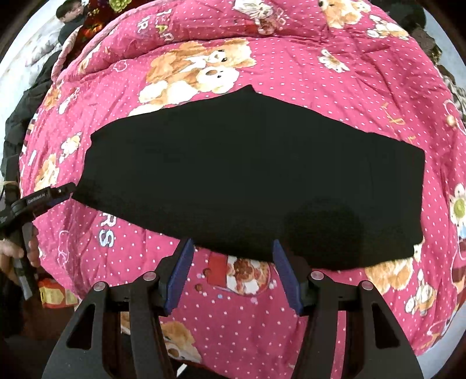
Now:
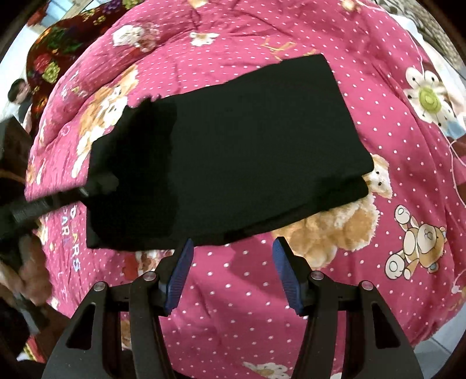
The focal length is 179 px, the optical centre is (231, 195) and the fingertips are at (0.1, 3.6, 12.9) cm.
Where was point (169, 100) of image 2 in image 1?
[301, 110]
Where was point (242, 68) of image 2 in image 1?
[368, 121]
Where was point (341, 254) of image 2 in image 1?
[391, 290]
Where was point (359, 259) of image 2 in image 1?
[398, 295]
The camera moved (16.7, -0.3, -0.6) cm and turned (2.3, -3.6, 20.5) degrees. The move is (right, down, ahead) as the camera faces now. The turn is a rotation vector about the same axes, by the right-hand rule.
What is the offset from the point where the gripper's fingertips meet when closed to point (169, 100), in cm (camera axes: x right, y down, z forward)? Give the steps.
Match in image 1: (301, 110)
Lens distortion: too large to triangulate
Depth ~ 21.8 cm
Right of the camera ~ -8.9 cm
Down from the camera ~ -13.4 cm
From the fingertips = (right, down, depth) - fingertips = (-8.9, -13.4, 21.8) - (0.1, 3.6, 12.9) = (-9.0, -17.0, 8.9) cm
Would closing now pinch that exact spot? no
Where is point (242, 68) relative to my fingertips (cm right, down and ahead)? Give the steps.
Match in image 1: (368, 121)
Lens distortion: too large to triangulate
Depth ~ 21.1 cm
Right of the camera ~ 1.5 cm
Down from the camera ~ -18.3 cm
From the fingertips = (right, down, depth) - fingertips = (1.5, -18.3, 21.1) - (0.1, 3.6, 12.9) = (1.4, -21.9, 8.2) cm
Would closing now pinch that exact spot? no
